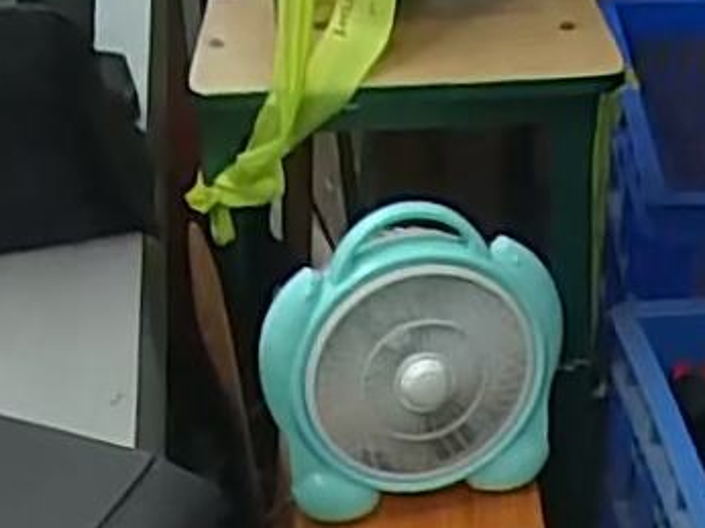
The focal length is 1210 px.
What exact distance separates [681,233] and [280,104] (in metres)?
0.569

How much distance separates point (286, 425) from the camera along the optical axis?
37.53 inches

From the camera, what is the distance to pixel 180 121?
969 mm

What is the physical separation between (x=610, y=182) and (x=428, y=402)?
77.0 centimetres

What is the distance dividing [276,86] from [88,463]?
40.5 centimetres

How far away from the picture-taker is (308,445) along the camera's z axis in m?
0.952

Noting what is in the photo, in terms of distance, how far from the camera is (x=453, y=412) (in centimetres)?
97.6

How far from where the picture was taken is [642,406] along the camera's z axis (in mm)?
1074

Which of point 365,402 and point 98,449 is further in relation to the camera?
point 365,402

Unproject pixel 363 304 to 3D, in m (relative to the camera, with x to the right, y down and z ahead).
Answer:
(0.008, 0.032, 0.929)

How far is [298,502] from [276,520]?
2.3 centimetres

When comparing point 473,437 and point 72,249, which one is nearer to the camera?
point 72,249

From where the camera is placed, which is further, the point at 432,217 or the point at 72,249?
the point at 432,217

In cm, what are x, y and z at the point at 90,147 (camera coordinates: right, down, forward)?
(-16.3, -7.1, 76.1)

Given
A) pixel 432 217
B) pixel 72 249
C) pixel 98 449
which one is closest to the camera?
pixel 98 449

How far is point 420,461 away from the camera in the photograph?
100.5 cm

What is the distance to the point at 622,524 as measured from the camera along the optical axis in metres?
1.188

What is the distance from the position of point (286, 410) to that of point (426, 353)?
119 mm

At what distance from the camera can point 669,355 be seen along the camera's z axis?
3.583 feet

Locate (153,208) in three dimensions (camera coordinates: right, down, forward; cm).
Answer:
(-13.4, -3.6, 82.3)

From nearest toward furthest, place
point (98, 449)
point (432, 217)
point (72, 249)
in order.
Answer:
point (98, 449) → point (72, 249) → point (432, 217)

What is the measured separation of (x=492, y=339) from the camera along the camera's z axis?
95.1 centimetres

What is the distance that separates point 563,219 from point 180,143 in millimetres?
521
